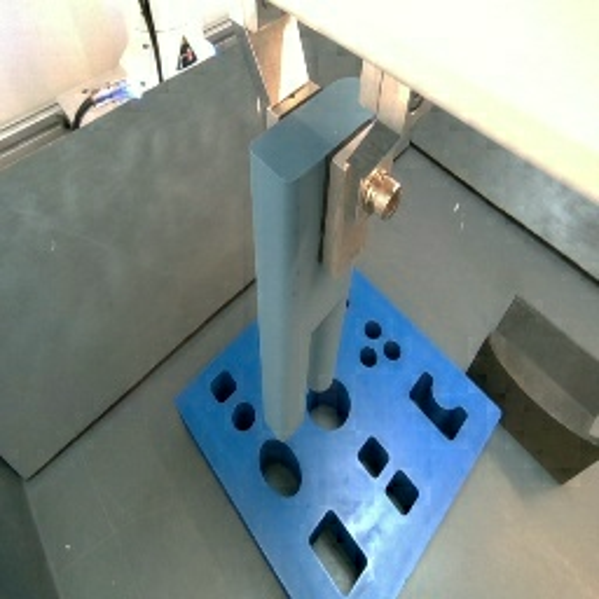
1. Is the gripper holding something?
Yes, it is.
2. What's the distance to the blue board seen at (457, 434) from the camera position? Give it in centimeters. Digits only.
34.5
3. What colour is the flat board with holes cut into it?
The board with holes is blue.
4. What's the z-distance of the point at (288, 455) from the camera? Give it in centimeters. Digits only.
35.2
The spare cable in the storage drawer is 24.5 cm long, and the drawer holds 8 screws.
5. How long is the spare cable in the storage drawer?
24.5 cm
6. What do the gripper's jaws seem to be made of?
The gripper's jaws seem to be made of metal.
